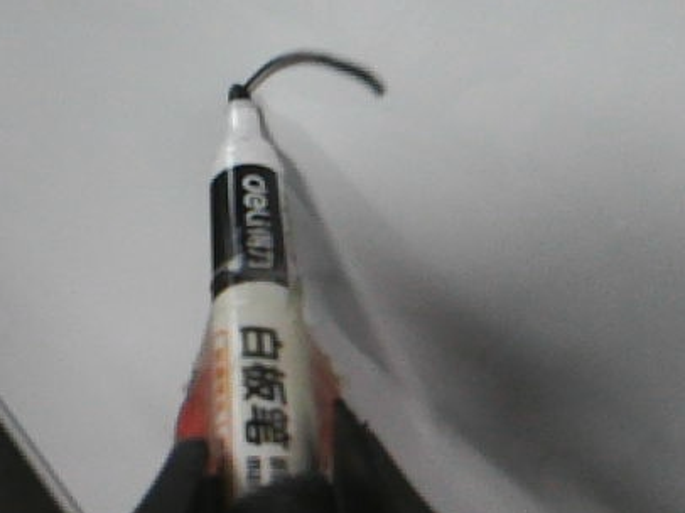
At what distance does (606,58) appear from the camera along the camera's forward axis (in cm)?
12.1

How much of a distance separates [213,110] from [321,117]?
3.5 cm

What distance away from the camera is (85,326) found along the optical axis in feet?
0.944

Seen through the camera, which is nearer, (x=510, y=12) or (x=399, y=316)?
(x=510, y=12)

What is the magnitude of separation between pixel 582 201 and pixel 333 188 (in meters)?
0.055

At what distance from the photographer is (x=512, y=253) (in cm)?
14.3

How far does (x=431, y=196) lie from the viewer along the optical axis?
152 millimetres

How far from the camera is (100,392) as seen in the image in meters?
0.302

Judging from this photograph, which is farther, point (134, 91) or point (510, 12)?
point (134, 91)

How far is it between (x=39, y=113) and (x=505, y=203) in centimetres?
16.8

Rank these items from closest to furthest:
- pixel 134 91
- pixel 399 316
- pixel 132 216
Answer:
pixel 399 316, pixel 134 91, pixel 132 216

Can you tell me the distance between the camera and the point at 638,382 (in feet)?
0.441

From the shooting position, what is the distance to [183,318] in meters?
0.234

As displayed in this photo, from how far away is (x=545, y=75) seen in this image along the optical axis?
0.128 m

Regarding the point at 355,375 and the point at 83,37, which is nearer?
the point at 355,375

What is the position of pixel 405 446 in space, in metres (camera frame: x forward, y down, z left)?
(0.181, 0.041, -0.014)

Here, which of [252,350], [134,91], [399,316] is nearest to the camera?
[252,350]

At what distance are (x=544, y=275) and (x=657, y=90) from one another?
0.117ft

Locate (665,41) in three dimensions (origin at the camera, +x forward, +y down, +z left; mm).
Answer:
(114, -28, -42)

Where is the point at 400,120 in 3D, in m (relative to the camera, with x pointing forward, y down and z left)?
(0.151, -0.024, -0.010)

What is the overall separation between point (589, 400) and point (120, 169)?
143 mm

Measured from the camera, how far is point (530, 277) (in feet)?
0.468

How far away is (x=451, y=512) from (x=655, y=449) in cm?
5.5
